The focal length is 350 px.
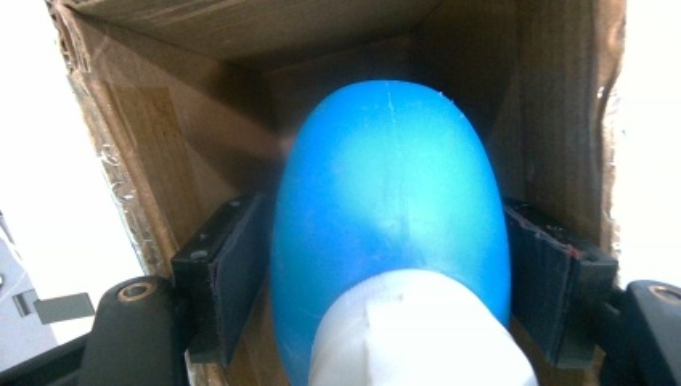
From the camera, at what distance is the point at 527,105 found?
3.60 inches

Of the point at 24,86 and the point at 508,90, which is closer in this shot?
the point at 508,90

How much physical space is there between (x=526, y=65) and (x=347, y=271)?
0.07m

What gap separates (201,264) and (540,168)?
83mm

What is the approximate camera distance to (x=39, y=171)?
256 millimetres

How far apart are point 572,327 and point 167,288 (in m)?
0.08

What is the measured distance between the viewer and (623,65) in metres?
0.07

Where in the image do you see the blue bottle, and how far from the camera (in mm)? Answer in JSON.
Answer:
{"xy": [394, 211], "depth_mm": 68}

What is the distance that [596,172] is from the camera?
7.3cm

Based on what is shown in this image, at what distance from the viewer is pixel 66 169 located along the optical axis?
254 mm

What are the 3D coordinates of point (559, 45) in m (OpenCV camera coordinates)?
(0.048, -0.032, 0.075)

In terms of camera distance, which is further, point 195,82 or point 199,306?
point 195,82

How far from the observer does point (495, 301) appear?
7.0cm

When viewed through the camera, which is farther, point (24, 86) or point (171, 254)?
point (24, 86)

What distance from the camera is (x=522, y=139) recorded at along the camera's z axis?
97 millimetres

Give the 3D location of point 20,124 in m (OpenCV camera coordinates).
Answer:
(-0.229, -0.050, 0.248)

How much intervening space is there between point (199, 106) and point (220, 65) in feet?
0.11

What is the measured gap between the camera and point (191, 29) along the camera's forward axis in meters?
0.09
